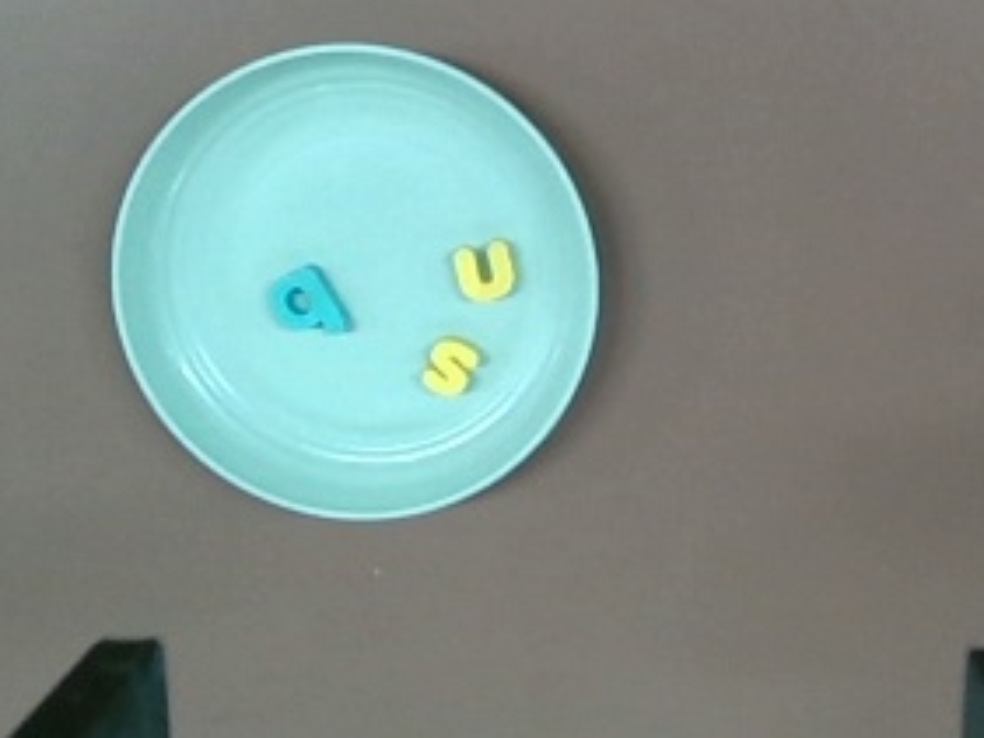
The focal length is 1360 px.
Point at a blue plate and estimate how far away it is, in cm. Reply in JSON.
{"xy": [351, 162], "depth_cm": 56.2}
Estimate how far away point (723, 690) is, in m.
0.602
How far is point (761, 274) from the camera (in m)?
0.573
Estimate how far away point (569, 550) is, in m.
0.593
